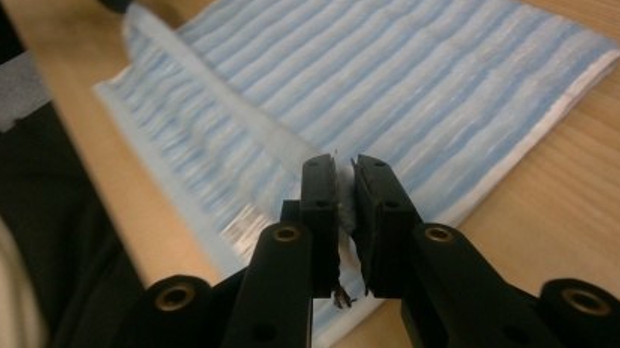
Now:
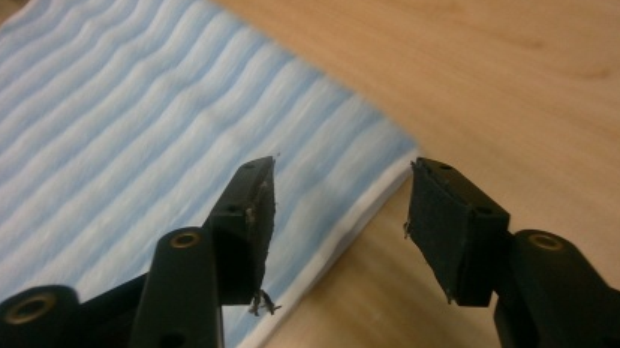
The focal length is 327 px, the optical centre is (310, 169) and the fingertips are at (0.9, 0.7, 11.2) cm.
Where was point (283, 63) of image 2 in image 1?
out of view
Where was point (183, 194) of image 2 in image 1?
[415, 81]
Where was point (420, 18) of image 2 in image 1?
out of view
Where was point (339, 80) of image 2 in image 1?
[540, 5]
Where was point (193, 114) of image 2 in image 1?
[411, 33]
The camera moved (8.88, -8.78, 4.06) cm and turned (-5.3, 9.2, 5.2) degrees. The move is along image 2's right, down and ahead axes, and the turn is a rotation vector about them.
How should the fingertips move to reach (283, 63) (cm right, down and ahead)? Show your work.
Match in image 1: out of view, so can't triangulate
Estimated depth ≈ 18.8 cm
Right of the camera = (x − centre x) × depth / focal length = (283 − 310) × 18.8 / 327 = -1.6 cm
Down from the camera = (y − centre y) × depth / focal length = (63 − 169) × 18.8 / 327 = -6.1 cm
From the fingertips = (right, down, depth) − fingertips = (-1.6, -6.1, 18.8) − (0.9, 0.7, 11.2) = (-2.5, -6.8, 7.6) cm
Is that point where the fingertips would close? no
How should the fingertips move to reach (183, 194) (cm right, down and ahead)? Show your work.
Match in image 1: (415, 81)
Lens distortion: small
Without the rotation = (415, 81) rotated by (5.3, -9.2, -5.2) degrees = (352, 45)
Parallax in x = 352 − 183 = 169 px
Pixels from centre = 352 − 310 = 42 px
Depth = (focal length × move right − pixels from centre × move ahead) / parallax = (327 × 8.88 − 42 × 4.06) / 169 = (2903.76 − 170.52) / 169 = 2733.24 / 169 = 16.2 cm
Right of the camera = (x − centre x) × depth / focal length = (183 − 310) × 16.2 / 327 = -6.3 cm
Down from the camera = (y − centre y) × depth / focal length = (194 − 169) × 16.2 / 327 = 1.2 cm
From the fingertips = (right, down, depth) − fingertips = (-6.3, 1.2, 16.2) − (0.9, 0.7, 11.2) = (-7.2, 0.5, 5.0) cm
Is that point where the fingertips would close? no
